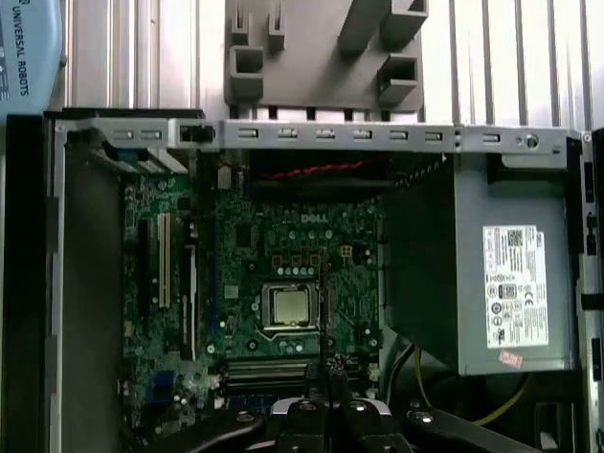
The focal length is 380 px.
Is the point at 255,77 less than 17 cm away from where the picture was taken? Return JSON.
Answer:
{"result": false}
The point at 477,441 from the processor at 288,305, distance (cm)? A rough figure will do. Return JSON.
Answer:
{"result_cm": 27}
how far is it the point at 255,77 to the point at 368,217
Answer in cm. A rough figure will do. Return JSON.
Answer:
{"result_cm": 17}
